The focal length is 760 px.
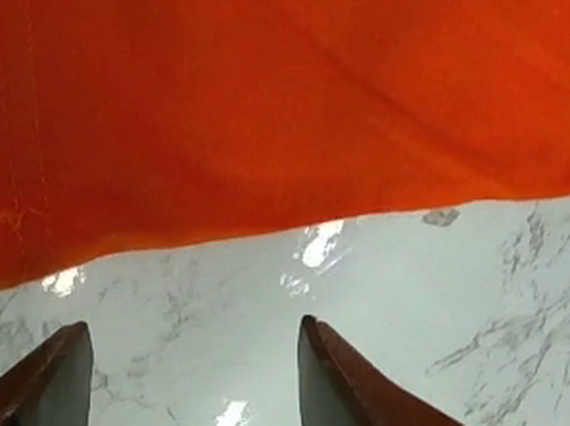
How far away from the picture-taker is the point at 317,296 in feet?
0.66

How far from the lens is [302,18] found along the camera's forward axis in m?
0.16

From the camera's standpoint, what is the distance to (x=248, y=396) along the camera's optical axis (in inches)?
8.26

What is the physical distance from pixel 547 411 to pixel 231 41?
0.610 ft

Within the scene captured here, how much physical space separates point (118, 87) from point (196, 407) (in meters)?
0.10

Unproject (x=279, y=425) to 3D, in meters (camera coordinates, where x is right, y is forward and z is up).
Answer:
(-0.002, 0.221, -0.063)

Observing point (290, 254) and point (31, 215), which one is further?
point (290, 254)

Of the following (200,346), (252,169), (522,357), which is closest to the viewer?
(252,169)

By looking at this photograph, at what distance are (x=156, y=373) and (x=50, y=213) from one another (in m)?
0.06

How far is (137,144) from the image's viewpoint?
15.8 centimetres

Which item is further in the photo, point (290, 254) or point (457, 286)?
point (457, 286)

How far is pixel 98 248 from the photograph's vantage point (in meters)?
0.17

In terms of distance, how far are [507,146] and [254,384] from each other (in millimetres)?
92

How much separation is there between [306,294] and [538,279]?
7.8 centimetres

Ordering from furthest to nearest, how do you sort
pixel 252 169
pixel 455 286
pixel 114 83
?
1. pixel 455 286
2. pixel 252 169
3. pixel 114 83

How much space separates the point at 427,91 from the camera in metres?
0.18

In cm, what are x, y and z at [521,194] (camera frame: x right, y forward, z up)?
(6.3, 21.1, 0.5)

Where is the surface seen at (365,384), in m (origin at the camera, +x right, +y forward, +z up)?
(0.011, 0.109, -0.025)

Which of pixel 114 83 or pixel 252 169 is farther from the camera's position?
pixel 252 169

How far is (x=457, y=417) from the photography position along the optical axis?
25.3 centimetres

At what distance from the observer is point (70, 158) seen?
0.503 feet

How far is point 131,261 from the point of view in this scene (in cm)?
17.4

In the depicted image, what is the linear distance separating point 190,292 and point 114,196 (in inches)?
1.41
